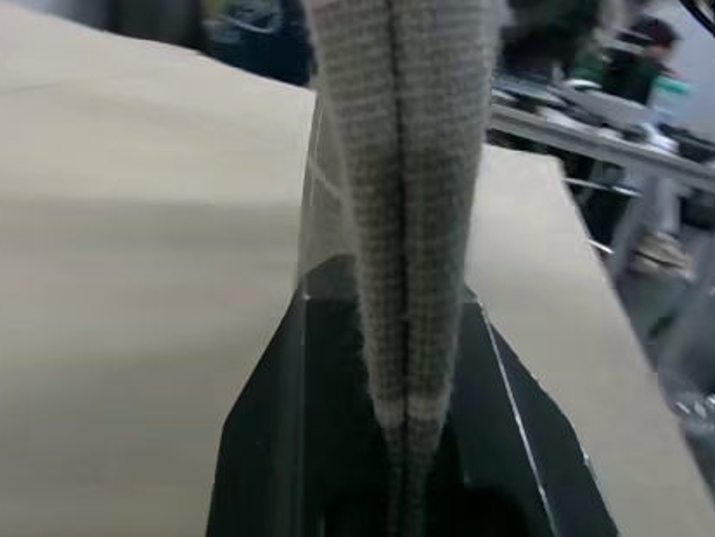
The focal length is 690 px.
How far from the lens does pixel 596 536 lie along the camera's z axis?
2.23 inches

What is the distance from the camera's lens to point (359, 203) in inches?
2.29

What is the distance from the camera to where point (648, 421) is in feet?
0.87

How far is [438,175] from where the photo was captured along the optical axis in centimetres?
5.7

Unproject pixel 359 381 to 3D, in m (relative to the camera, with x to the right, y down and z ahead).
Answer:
(0.000, 0.011, 0.065)

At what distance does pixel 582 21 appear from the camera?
1.087 ft

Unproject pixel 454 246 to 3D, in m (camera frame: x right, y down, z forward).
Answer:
(0.008, -0.002, 0.058)

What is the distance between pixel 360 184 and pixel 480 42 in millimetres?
16

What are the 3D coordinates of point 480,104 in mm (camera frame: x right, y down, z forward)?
(10, -14, 58)

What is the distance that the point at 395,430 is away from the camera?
0.06 meters

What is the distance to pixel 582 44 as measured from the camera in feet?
1.11

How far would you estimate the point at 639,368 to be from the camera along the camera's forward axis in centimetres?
30.8

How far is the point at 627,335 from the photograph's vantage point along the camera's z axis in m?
0.33
